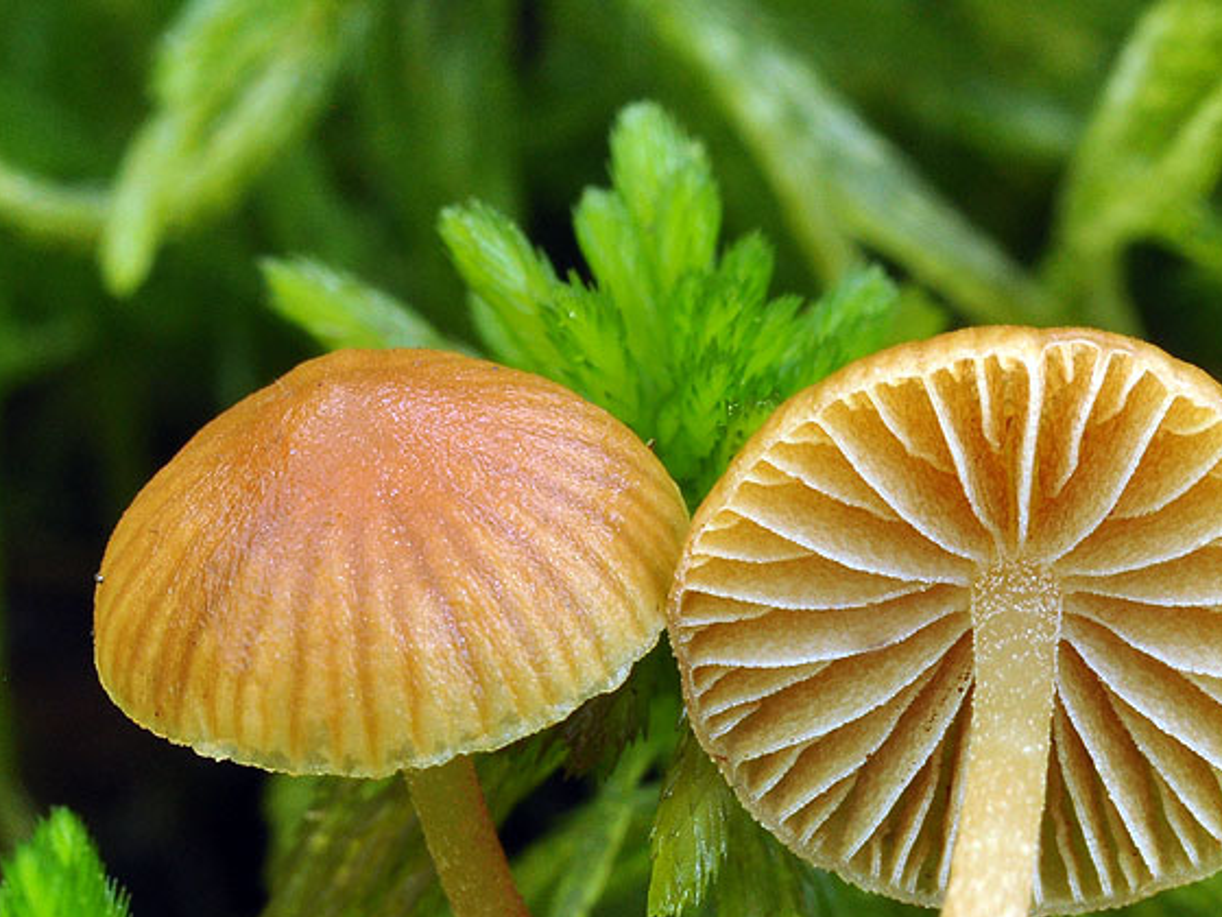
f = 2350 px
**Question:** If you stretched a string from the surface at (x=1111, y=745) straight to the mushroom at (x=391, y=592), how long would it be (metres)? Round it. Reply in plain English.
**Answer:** I'd say 0.02 m.

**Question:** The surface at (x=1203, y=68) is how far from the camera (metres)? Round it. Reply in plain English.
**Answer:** It's 0.07 m away.

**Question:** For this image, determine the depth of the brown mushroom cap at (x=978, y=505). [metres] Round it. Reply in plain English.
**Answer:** 0.05 m.

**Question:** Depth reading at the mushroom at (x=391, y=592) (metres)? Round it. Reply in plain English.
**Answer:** Roughly 0.05 m from the viewpoint.

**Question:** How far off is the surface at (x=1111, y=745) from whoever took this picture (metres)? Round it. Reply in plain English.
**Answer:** About 0.06 m from the camera.

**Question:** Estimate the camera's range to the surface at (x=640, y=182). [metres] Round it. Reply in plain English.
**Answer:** Close to 0.06 m.

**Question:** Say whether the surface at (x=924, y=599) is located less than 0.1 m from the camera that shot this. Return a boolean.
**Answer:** True

